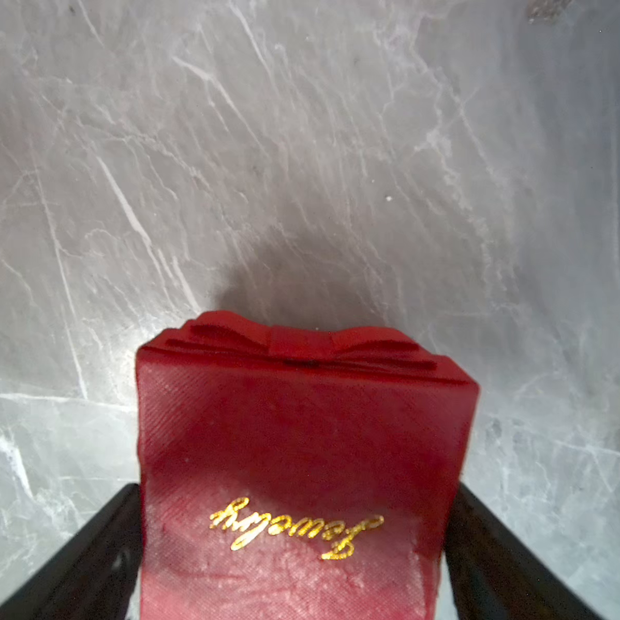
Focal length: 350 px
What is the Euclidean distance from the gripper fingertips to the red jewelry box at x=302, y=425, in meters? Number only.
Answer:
0.027
